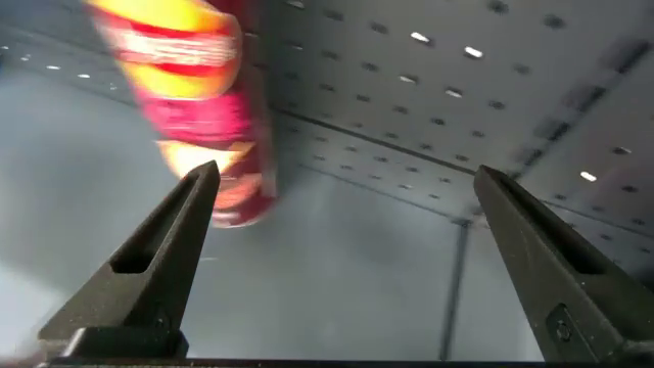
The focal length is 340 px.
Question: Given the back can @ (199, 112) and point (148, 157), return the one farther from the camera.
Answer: point (148, 157)

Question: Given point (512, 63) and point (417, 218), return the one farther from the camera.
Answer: point (417, 218)

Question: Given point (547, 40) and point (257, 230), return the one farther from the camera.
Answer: point (257, 230)

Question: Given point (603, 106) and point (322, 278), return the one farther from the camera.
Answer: point (322, 278)

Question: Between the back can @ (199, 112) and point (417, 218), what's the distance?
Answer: 0.205 meters

